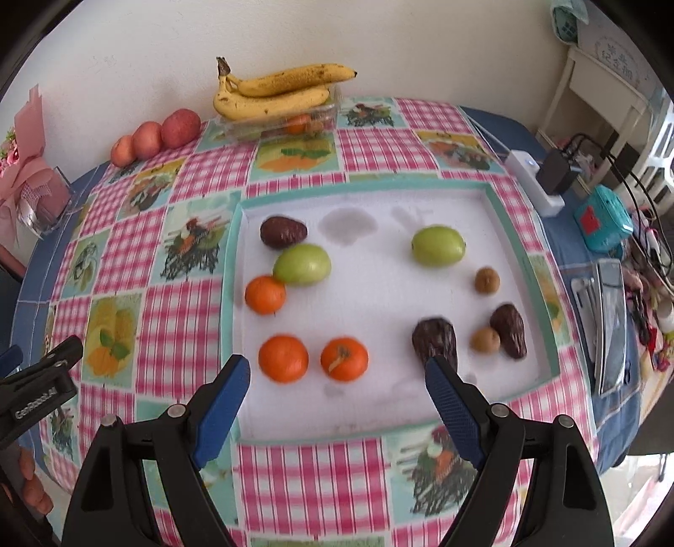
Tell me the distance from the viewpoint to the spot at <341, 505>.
about 0.157 m

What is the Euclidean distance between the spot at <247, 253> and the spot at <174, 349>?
about 0.127 m

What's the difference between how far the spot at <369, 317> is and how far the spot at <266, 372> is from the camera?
about 0.042 m

